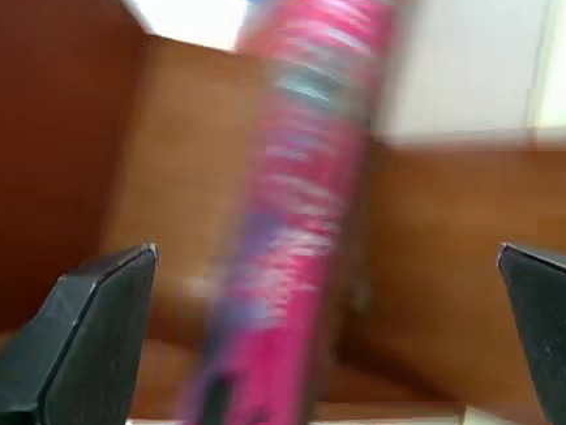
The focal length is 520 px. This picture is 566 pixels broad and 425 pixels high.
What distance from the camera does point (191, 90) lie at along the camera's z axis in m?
0.303

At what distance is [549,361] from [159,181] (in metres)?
0.247

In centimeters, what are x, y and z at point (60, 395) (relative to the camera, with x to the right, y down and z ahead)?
(-2.8, 2.3, 6.3)

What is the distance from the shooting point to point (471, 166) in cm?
34.1

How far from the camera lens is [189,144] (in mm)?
301

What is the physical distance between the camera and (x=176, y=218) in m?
0.297

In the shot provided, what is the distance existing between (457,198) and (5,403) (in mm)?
323

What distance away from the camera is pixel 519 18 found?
35.2 cm

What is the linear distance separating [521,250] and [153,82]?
25.1 centimetres

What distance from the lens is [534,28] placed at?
342mm

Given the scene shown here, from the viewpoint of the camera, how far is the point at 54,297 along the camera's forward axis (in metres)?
0.074

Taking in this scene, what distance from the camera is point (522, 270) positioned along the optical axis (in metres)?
0.097

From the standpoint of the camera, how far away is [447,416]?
302 mm

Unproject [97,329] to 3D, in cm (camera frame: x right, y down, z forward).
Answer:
(-2.7, 1.7, 7.3)

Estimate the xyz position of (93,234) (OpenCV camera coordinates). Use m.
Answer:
(-0.104, 0.012, 0.283)

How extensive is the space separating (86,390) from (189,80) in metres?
0.256
